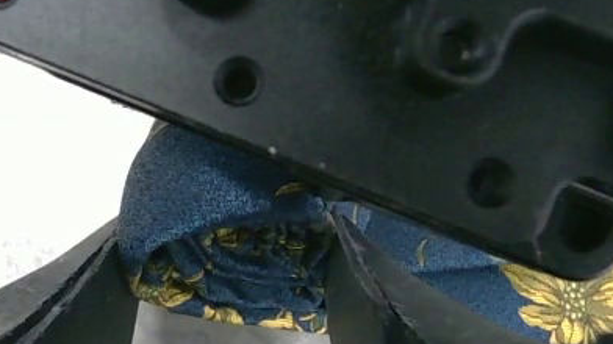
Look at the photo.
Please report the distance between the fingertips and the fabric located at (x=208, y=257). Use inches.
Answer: 0.7
